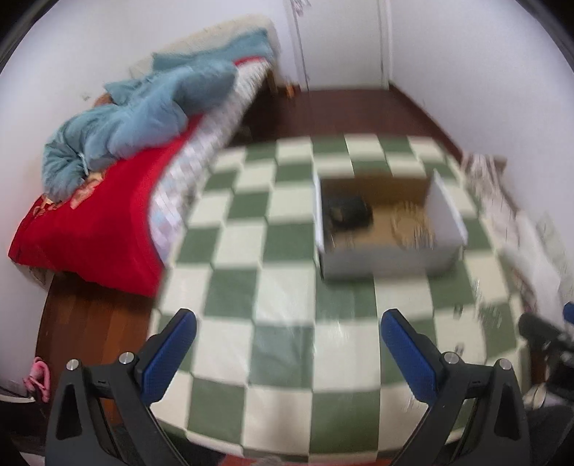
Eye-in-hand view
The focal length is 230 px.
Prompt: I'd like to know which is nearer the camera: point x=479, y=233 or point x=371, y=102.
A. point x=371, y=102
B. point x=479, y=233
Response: B. point x=479, y=233

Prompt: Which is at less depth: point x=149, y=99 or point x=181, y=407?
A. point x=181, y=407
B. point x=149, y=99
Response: A. point x=181, y=407

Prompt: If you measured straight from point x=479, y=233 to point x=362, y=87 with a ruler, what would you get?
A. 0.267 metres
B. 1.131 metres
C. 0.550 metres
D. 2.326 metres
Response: D. 2.326 metres

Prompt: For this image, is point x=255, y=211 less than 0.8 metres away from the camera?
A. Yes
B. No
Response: A. Yes

